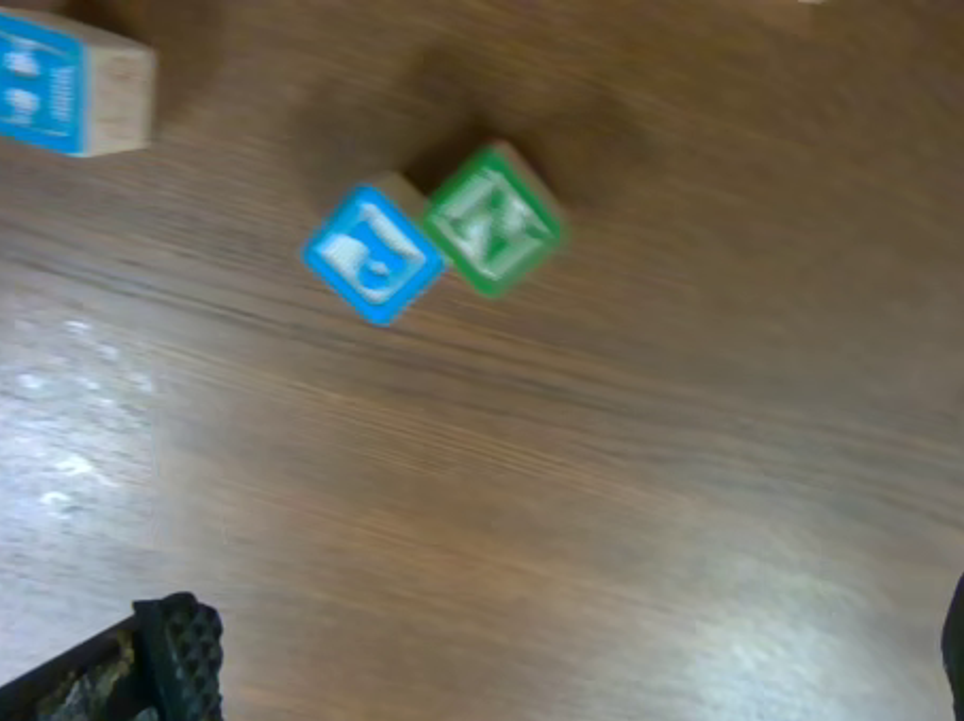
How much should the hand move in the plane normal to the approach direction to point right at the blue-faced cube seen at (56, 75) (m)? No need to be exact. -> left by 0.13 and up by 0.07
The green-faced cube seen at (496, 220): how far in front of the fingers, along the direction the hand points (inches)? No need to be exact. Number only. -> 5
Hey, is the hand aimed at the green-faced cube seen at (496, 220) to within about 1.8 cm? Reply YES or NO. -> NO
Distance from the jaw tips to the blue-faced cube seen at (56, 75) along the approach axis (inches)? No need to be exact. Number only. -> 5
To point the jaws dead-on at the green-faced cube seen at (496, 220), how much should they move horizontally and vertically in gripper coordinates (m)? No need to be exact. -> left by 0.02 and up by 0.03
